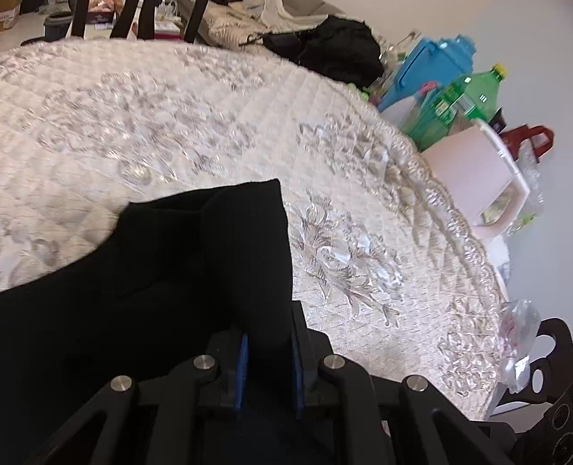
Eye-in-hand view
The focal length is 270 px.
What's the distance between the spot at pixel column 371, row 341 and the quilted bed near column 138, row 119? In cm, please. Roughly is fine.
Around 32 cm
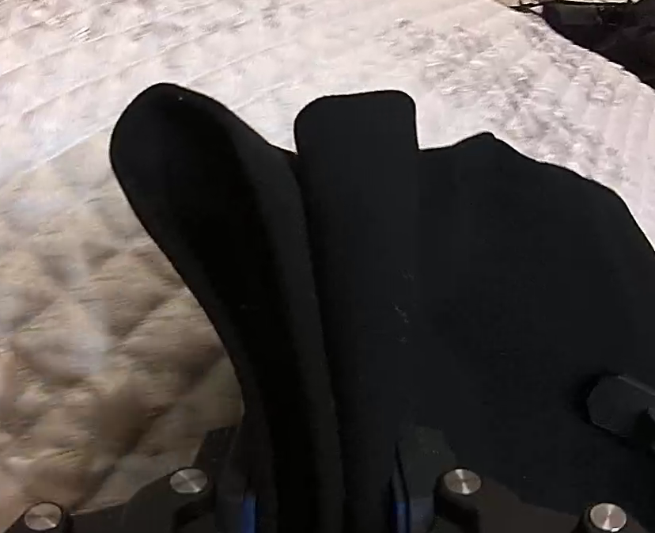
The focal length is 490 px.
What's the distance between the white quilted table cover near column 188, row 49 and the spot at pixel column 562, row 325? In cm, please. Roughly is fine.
Around 24 cm
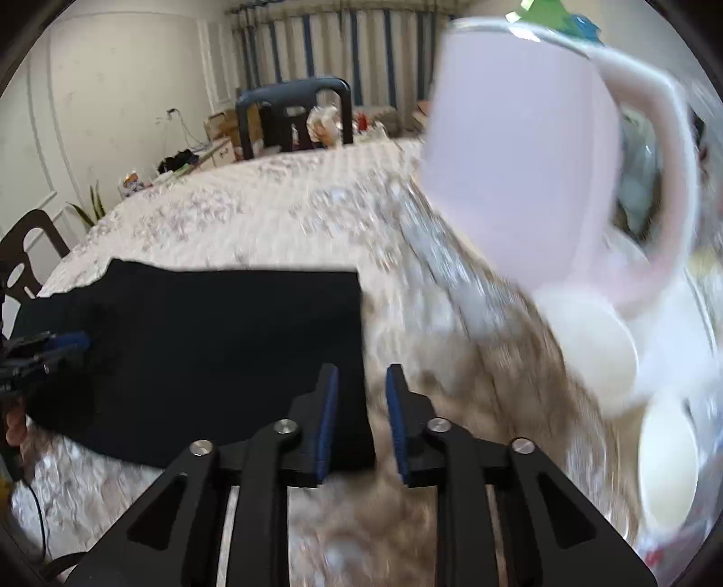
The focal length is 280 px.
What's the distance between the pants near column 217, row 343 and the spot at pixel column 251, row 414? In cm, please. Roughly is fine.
Around 7 cm
